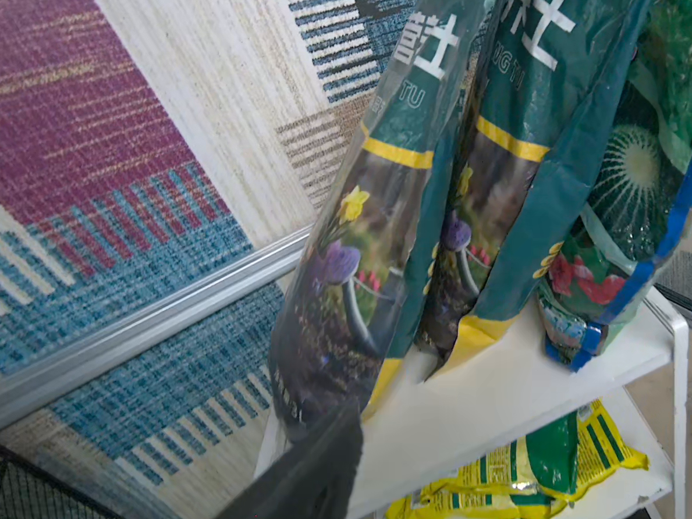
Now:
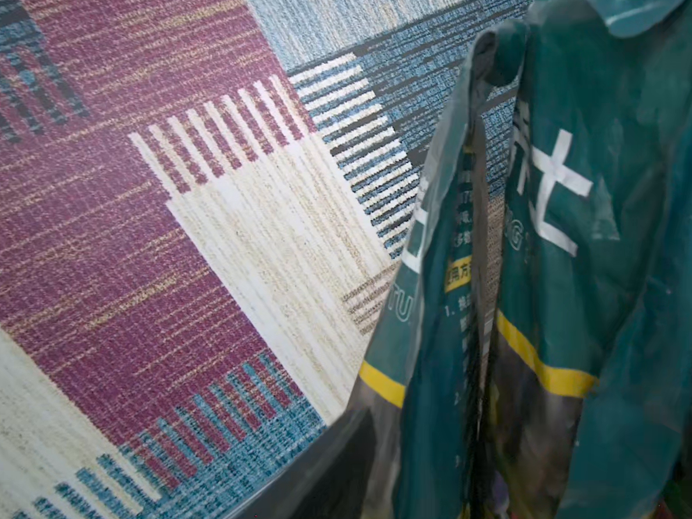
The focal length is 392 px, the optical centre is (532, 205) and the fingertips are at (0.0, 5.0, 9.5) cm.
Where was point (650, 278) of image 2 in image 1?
[599, 81]
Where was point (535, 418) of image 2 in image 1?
[504, 177]
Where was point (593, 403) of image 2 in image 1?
[546, 163]
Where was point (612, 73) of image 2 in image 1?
out of view
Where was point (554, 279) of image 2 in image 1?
[537, 85]
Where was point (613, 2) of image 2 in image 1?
out of view
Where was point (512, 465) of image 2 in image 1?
[478, 214]
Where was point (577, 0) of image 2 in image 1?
out of view
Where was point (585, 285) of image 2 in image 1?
[557, 88]
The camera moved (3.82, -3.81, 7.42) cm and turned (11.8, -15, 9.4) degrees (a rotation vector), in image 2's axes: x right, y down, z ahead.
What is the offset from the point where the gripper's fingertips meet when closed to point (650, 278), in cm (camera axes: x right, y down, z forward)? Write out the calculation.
Match in image 1: (599, 81)
Lens distortion: small, but non-square pixels can throw off triangulation
Estimated depth ≈ 8.6 cm
Right of the camera = (x - centre x) · depth / focal length = (650 - 532) · 8.6 / 392 = 2.6 cm
Down from the camera = (y - centre y) · depth / focal length = (278 - 205) · 8.6 / 392 = 1.6 cm
Offset = (right, down, depth) - fingertips = (2.6, 1.6, 8.6) - (0.0, 5.0, 9.5) = (2.6, -3.4, -0.9) cm
Between the fingers? no
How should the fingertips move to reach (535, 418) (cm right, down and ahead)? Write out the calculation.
Match in image 1: (504, 177)
Lens distortion: small, but non-square pixels can throw off triangulation
Estimated depth ≈ 12.6 cm
Right of the camera ≈ 0.1 cm
Down from the camera ≈ 6.5 cm
Offset = (right, down, depth) - fingertips = (0.1, 6.5, 12.6) - (0.0, 5.0, 9.5) = (0.1, 1.5, 3.1) cm
Between the fingers? no
